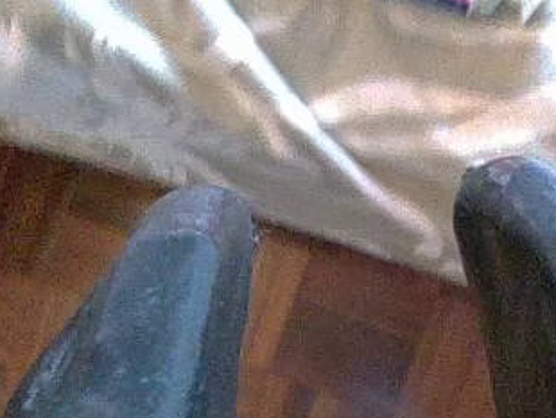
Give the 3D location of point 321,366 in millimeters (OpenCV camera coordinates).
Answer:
(45, 160, 721)

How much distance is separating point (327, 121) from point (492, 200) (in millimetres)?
252

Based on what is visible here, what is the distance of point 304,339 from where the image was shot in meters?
0.728

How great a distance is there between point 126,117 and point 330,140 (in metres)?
0.130

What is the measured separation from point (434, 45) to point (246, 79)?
84mm

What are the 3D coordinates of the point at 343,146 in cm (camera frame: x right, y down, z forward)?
(3.2, -3.0, 34.9)

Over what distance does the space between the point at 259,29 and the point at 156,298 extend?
0.265m

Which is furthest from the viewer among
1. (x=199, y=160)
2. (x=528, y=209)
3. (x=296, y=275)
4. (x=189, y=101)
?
(x=296, y=275)

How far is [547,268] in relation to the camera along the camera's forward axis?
0.068 m

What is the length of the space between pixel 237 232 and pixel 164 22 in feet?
0.848

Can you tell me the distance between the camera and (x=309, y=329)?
2.388ft

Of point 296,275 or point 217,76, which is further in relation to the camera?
point 296,275

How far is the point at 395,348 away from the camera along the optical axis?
706 mm

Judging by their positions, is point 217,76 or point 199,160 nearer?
point 217,76

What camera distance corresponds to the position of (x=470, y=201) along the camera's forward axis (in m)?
0.094

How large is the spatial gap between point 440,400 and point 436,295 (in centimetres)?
10.4

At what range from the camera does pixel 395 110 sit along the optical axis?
0.318 meters

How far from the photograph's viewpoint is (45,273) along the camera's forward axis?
0.801 meters

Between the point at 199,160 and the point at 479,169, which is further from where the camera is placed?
the point at 199,160

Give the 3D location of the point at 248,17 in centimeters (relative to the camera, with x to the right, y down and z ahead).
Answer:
(-1.2, -8.1, 31.6)

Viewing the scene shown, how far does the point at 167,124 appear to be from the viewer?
15.84 inches

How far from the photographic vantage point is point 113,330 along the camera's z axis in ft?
0.208

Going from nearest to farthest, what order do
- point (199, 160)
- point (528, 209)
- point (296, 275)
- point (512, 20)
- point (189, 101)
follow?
point (528, 209)
point (512, 20)
point (189, 101)
point (199, 160)
point (296, 275)
